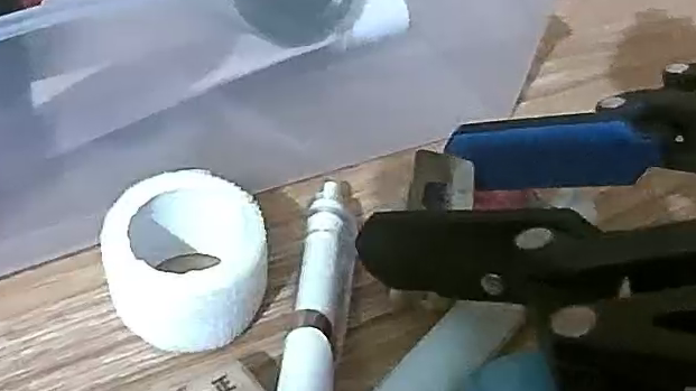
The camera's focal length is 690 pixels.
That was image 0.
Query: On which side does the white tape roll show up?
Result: Left
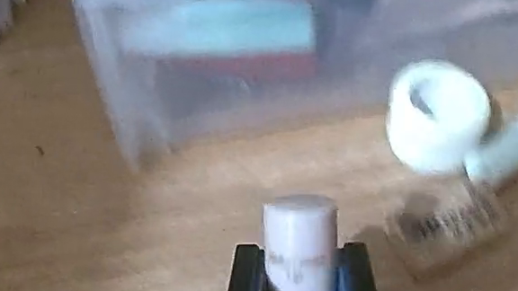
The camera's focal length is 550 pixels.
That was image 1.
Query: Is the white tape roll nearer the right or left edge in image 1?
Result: Right
